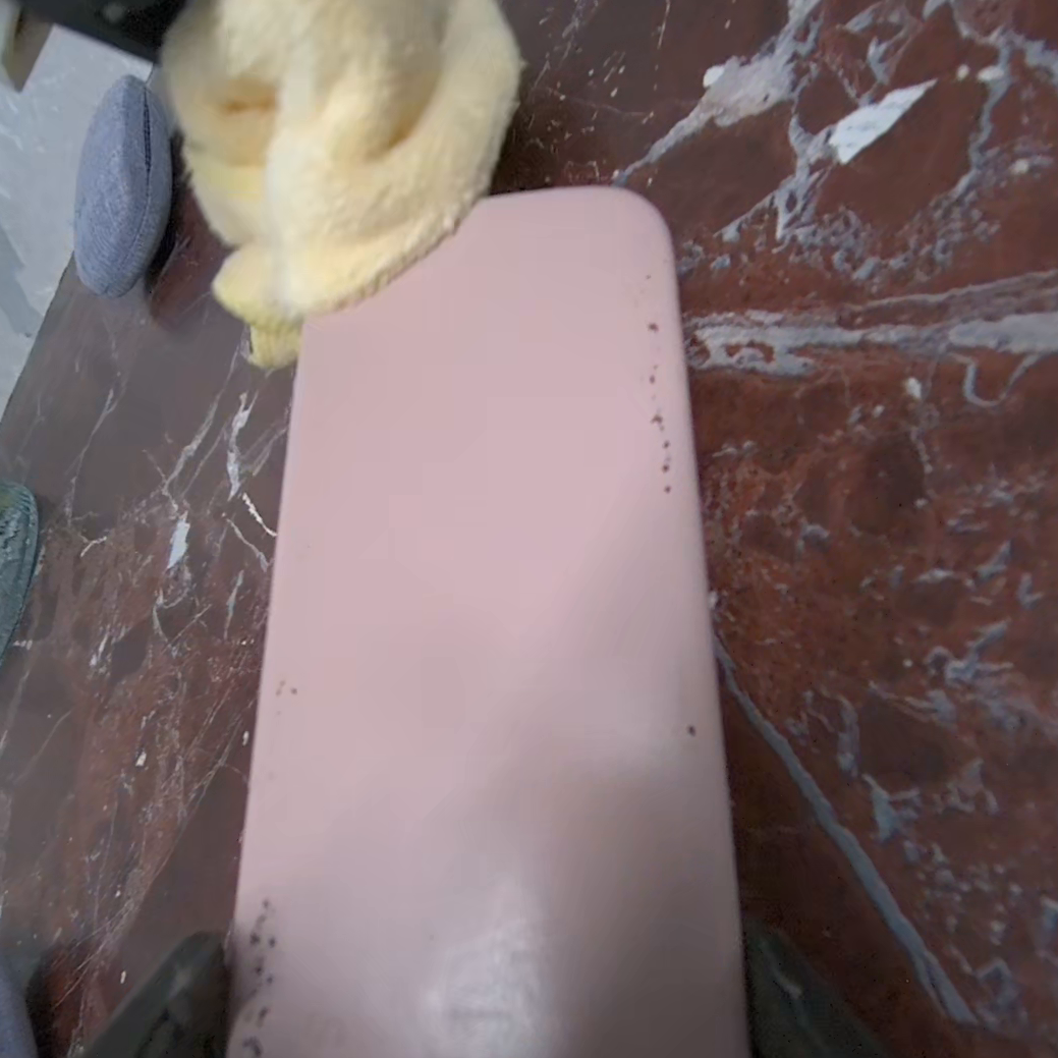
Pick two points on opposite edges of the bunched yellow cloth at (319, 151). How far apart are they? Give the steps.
Physical size ≈ 7.2 cm
Opposite edges: (192, 186), (518, 98)
Size in pixels = √((518 − 192)² + (186 − 98)²) = 338 px
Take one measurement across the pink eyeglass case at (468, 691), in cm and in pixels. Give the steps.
Physical size ≈ 6.5 cm
Opposite edges: (260, 691), (717, 691)
Size in pixels = 717 − 260 = 457 px
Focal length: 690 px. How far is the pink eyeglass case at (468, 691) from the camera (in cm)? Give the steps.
Distance from the camera = focal length × physical size / size in pixels = 690 × 6.5 / 457 = 9.8 cm
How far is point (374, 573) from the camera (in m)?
0.107
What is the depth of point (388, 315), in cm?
12.6
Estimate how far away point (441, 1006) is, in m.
0.085
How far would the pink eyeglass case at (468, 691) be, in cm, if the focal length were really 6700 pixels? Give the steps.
Distance from the camera = focal length × physical size / size in pixels = 6700 × 6.5 / 457 = 95.3 cm
